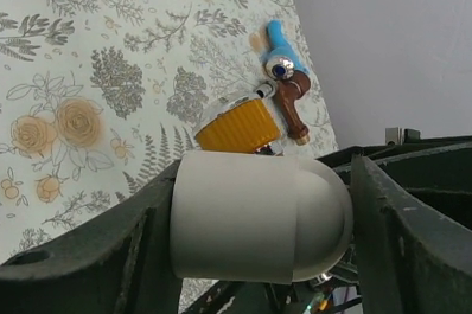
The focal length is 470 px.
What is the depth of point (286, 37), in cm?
72.7
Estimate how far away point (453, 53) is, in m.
0.752
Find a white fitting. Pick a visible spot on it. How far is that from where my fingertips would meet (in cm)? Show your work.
Where the fingertips would meet: at (272, 171), depth ≈ 14.9 cm
White fitting: at (254, 216), depth ≈ 11.1 cm
Ahead = object depth - fingertip depth = 11.1 - 14.9 = -3.8 cm
Right of the fingertips ≈ -0.4 cm
Down from the fingertips ≈ 0.6 cm
Distance = √(ahead² + right² + down²) = √((-3.8)² + (-0.4)² + 0.6²) = 3.9 cm
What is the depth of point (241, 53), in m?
0.593
